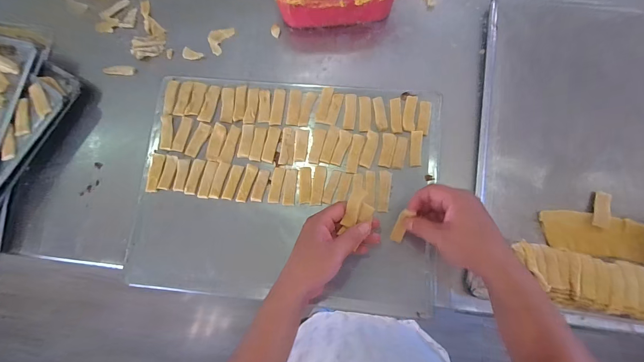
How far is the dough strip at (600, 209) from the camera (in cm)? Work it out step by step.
Opposite edges: (603, 192), (601, 228)
Real span ≈ 4.9 cm
Span in the image = sqrt((603 - 601)^2 + (228 - 192)^2) = 36 px
Focal length ≈ 300 px
Distance from the camera = focal length * real span / span in the image = 300 * 4.9 / 36 = 40.8 cm
